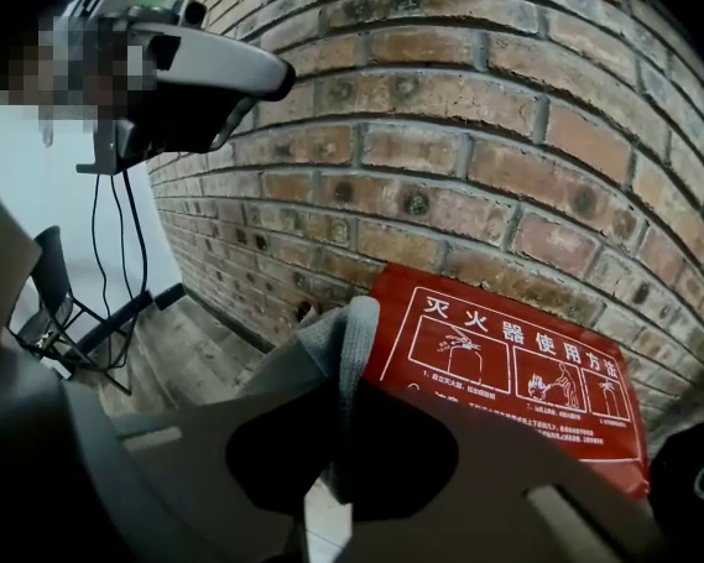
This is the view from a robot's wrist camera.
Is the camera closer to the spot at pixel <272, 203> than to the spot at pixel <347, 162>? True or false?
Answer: false
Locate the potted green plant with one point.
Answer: not found
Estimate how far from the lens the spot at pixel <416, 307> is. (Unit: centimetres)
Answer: 16.7 cm
